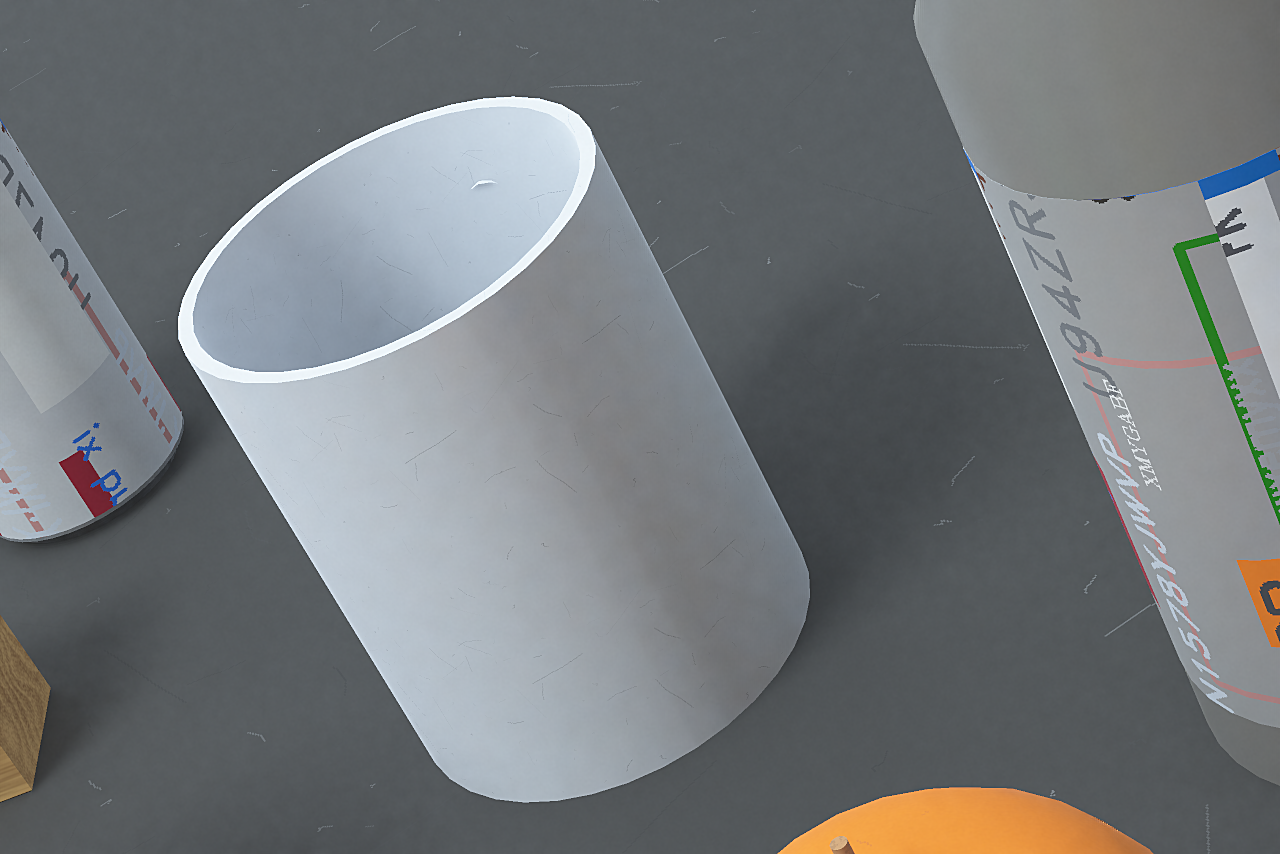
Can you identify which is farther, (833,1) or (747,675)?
(833,1)

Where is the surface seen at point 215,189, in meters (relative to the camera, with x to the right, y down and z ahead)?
(-0.115, -0.065, 0.854)

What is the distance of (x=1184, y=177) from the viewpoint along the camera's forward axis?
0.43 metres

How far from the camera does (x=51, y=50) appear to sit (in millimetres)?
982

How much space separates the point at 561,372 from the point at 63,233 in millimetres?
216

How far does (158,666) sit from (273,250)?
0.411ft

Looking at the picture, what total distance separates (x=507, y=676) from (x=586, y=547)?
0.101 ft

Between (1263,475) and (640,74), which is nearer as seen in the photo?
(1263,475)

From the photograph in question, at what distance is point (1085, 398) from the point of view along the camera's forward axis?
0.48 metres

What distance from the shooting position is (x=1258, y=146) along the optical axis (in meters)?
0.43

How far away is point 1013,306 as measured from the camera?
0.65 m

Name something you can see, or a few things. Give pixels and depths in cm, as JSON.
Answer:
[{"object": "mug", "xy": [501, 448], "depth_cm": 53.9}]

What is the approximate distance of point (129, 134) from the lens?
0.91m

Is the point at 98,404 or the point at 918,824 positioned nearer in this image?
the point at 918,824

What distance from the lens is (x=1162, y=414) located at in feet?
1.52

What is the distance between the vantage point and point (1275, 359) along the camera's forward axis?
0.45 metres

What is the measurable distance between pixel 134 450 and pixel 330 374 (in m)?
0.21

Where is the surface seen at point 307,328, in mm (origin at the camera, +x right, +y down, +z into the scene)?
(-64, -19, 600)
